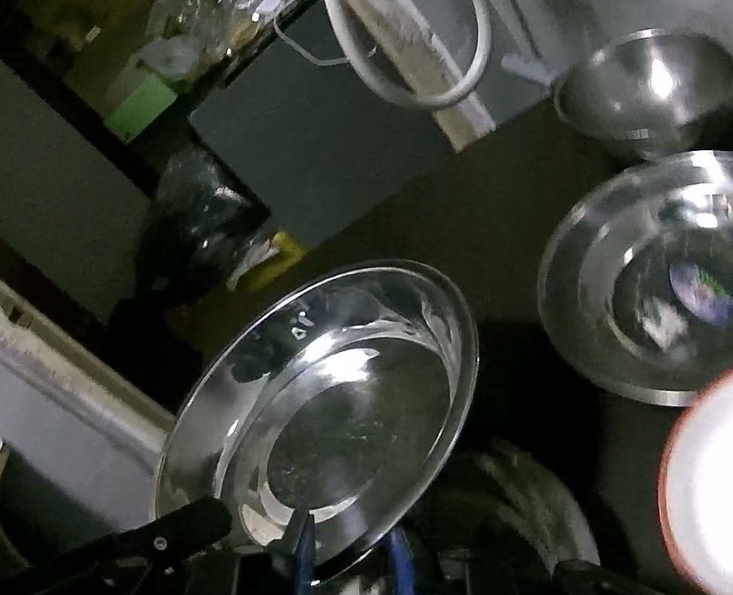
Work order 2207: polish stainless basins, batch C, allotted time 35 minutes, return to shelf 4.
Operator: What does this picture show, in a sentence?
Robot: It shows a gripper at a tilted shiny metal basin, with more metal dishes and a red-rimmed white item on a dark surface nearby.
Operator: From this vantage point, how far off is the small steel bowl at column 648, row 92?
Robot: ~30 cm
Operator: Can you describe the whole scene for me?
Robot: A shiny, wide-rimmed metal basin is tilted up at the gripper in a dimly lit, cluttered space. On the right, a dark surface holds a deeper metal bowl, another wide-rimmed metal dish and part of a white item with a red rim. Plastic bags, a green item and a pale curved tube or cable can be seen toward the top.
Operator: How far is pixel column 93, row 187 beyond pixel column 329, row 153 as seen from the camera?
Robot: ~64 cm
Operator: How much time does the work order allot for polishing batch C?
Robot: 35 minutes
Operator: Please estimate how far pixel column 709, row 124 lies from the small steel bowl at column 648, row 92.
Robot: ~7 cm
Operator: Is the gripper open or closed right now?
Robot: Apparently closed on a metal rim
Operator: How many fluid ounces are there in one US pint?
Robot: There are 16 US fluid ounces in one US pint.
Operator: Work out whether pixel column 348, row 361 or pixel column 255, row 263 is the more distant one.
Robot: Pixel column 255, row 263
